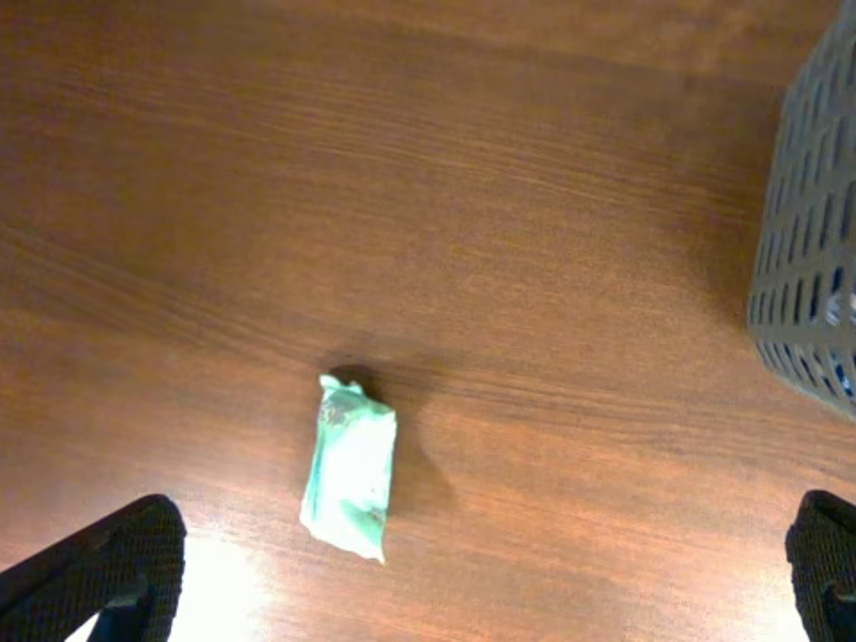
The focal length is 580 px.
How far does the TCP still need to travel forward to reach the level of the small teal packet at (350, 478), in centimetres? Approx. 24 centimetres.
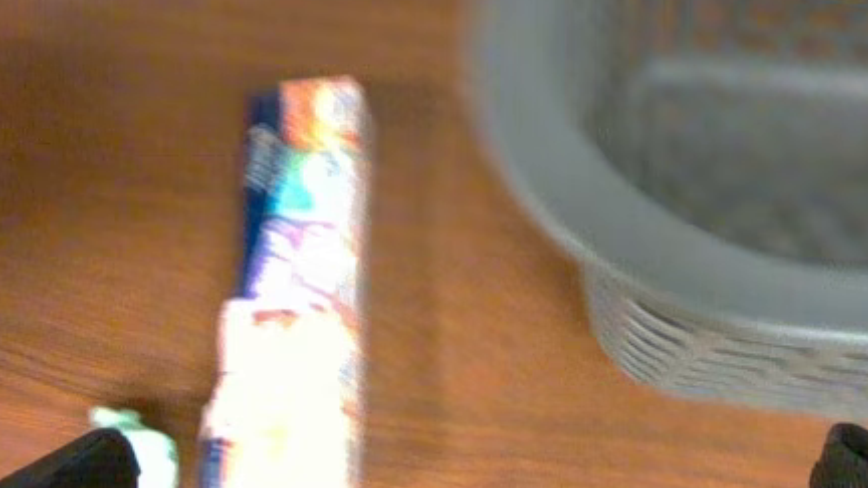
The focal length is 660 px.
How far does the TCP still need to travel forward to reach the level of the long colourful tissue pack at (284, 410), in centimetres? Approx. 19 centimetres.
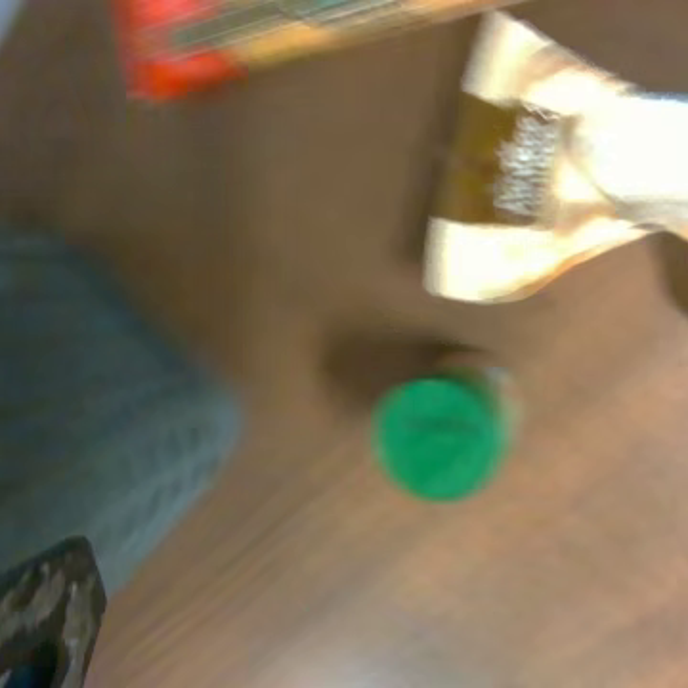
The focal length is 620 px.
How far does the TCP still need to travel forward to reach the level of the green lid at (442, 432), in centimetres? Approx. 20 centimetres.
